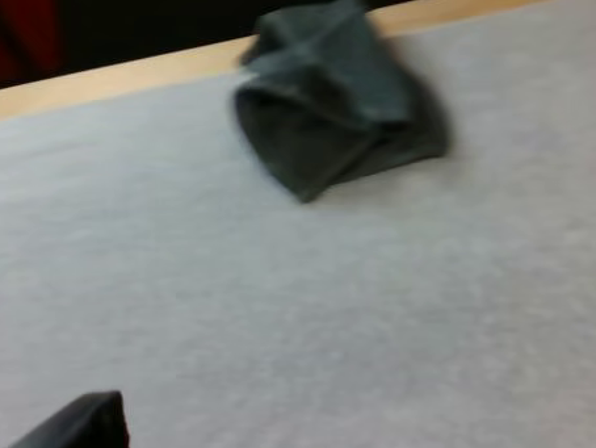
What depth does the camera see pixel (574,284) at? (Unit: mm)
464 millimetres.
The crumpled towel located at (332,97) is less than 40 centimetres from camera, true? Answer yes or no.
No.
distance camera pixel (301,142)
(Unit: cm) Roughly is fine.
61 centimetres.
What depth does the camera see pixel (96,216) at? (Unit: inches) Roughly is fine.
27 inches.
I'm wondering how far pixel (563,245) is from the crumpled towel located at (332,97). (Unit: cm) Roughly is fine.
21 centimetres.
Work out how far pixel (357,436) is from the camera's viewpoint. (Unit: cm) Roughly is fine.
44 centimetres.
